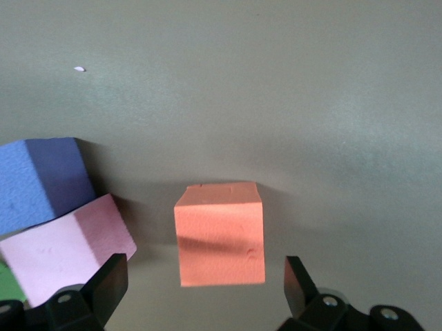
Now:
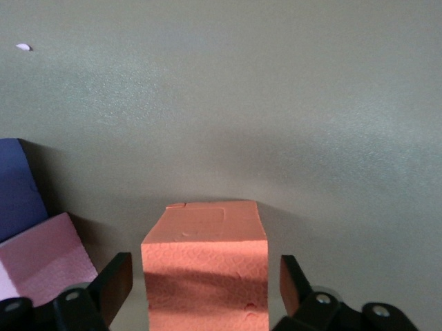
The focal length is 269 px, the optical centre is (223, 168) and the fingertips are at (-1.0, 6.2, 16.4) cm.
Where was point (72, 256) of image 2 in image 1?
[116, 226]
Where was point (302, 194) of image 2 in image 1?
[291, 176]
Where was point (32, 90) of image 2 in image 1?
[85, 101]
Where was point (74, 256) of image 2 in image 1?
[118, 226]
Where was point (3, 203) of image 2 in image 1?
[68, 184]
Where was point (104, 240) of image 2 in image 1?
[139, 214]
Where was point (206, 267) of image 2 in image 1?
[219, 222]
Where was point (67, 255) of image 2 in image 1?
[113, 224]
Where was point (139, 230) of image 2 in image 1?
[165, 207]
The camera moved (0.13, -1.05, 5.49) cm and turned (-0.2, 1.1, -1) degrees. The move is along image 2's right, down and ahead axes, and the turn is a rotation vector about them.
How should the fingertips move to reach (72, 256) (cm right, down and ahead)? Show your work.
Match in image 1: (116, 226)
Lens distortion: small
With the camera's turn undone = (116, 226) rotated by (0.2, -1.1, 1) degrees = (109, 224)
Shift in x = 109 − 72 = 37 px
Pixels from centre = 109 − 223 = -114 px
Depth = (focal length × move right − pixels from centre × move ahead) ÷ shift = (269 × 0.13 − (-114) × 5.49) ÷ 37 = (34.97 − (-625.86)) ÷ 37 = 660.83 ÷ 37 = 17.9 cm
Right of the camera ≈ -10.2 cm
Down from the camera ≈ 6.0 cm
From the fingertips = (right, down, depth) − fingertips = (-10.2, 6.0, 17.9) − (-1.0, 6.2, 16.4) = (-9.2, -0.2, 1.5) cm
Between the fingers? no
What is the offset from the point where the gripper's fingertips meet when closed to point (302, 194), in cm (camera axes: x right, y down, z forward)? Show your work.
Match in image 1: (291, 176)
Lens distortion: small
With the camera's turn undone = (291, 176) rotated by (0.2, -1.1, 1) degrees = (285, 176)
Shift in y = 176 − 194 = -18 px
Pixels from centre = 176 − 168 = 8 px
Depth = (focal length × move down − pixels from centre × move ahead) ÷ shift = (269 × (-1.05) − 8 × 5.49) ÷ (-18) = (-282.45 − 43.92) ÷ (-18) = -326.37 ÷ (-18) = 18.1 cm
Right of the camera = (x − centre x) × depth ÷ focal length = (302 − 223) × 18.1 ÷ 269 = 5.3 cm
Down from the camera = (y − centre y) × depth ÷ focal length = (194 − 168) × 18.1 ÷ 269 = 1.7 cm
From the fingertips = (right, down, depth) − fingertips = (5.3, 1.7, 18.1) − (-1.0, 6.2, 16.4) = (6.3, -4.5, 1.7) cm
Between the fingers? no
